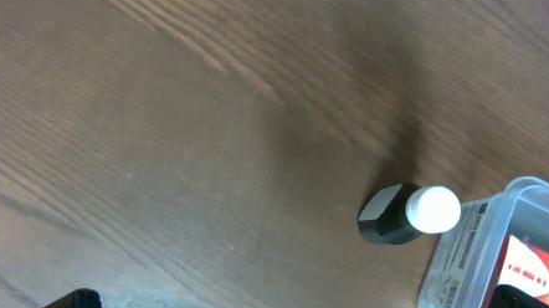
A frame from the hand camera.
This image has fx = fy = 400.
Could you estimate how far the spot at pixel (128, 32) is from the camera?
The spot at pixel (128, 32) sits about 374 millimeters away.
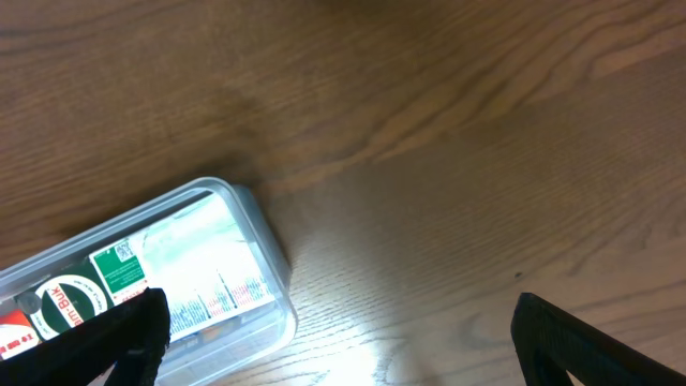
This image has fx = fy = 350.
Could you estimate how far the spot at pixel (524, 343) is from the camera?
The spot at pixel (524, 343) sits about 90 millimeters away.
